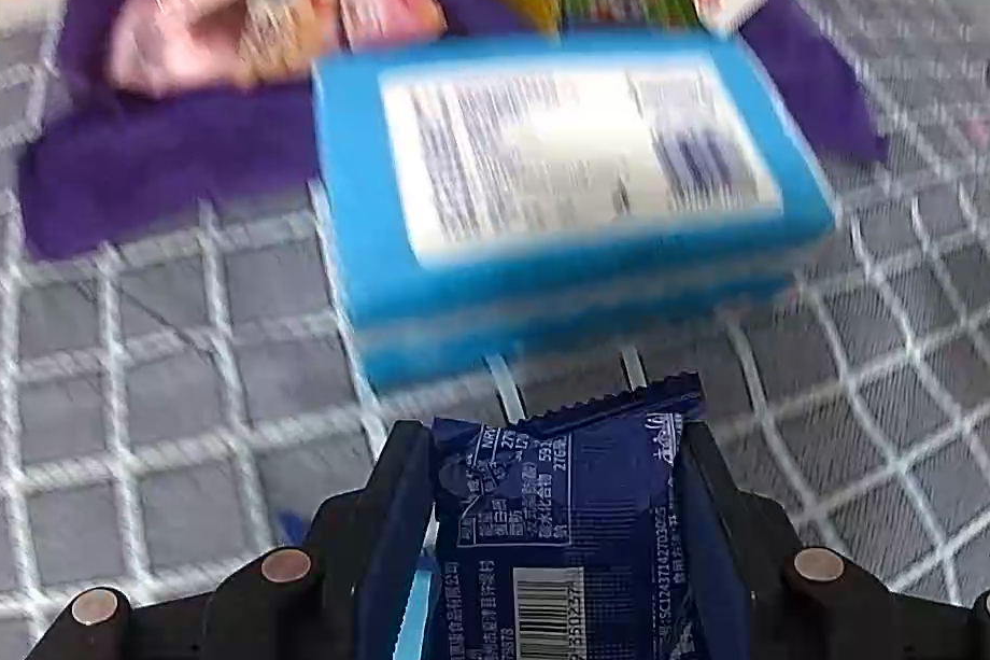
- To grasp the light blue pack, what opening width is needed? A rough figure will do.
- Around 4 inches, I'd say.
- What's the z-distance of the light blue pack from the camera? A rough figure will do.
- Depth: 7 inches.
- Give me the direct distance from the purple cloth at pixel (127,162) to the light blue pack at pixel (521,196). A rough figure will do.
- Approximately 6 inches.
